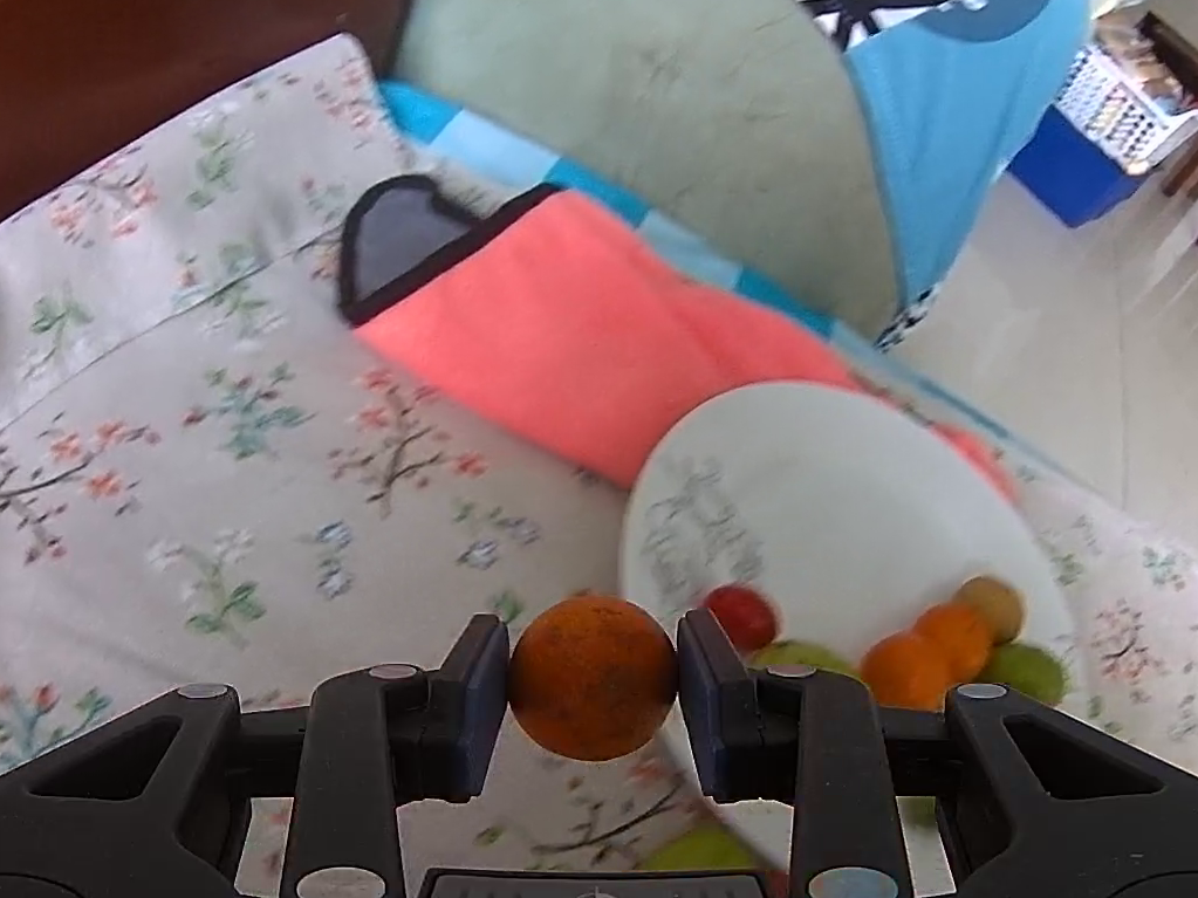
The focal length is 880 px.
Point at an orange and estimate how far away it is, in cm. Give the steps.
Location: (595, 669)
Opposite edges: (592, 596), (592, 761)
Apparent size = 761 - 596 = 165 px
Physical size ≈ 2.7 cm
Distance from the camera = focal length * physical size / apparent size = 880 * 2.7 / 165 = 14.4 cm
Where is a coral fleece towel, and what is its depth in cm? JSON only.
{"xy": [542, 315], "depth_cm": 31.1}
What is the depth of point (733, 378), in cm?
33.6
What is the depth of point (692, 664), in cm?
12.2
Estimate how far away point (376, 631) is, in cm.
24.0
